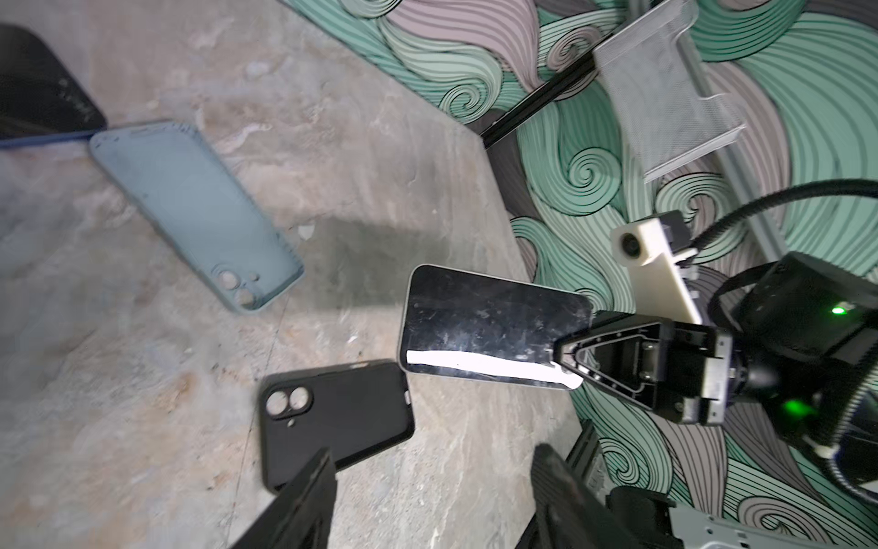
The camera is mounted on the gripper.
If I wanted my jaws lined up with the black phone case located at [355, 418], how far would I slide sideways? No need to be exact. Say it as you would aloud.
Answer: seven centimetres to the left
In the direction the fingers point, how far is the black phone case located at [355, 418] ahead of the jaws? No need to be exact. Say it as you would aloud.
Answer: fourteen centimetres
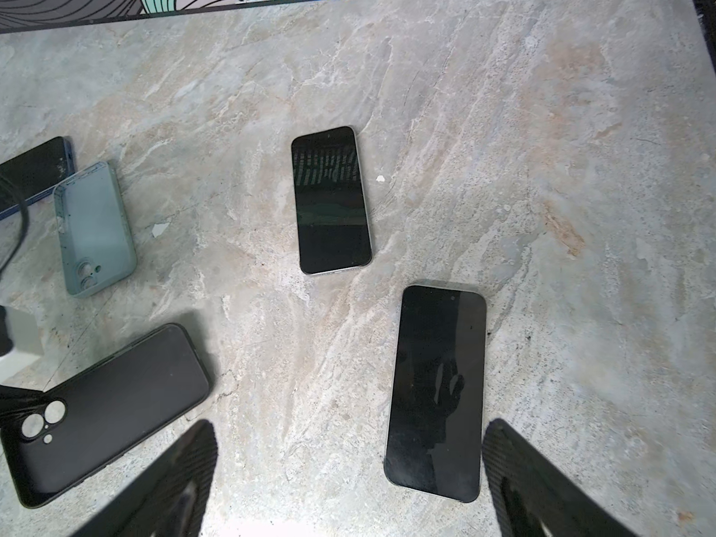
If I wanted my jaws lined up with the dark phone located at [127, 396], how far would I slide sideways? No need to be exact. Say it as you would aloud.
Answer: nineteen centimetres to the left
In the direction the fingers point, how far is the dark phone located at [127, 396] ahead of the jaws? No need to be exact. Say it as you would aloud.
Answer: thirteen centimetres
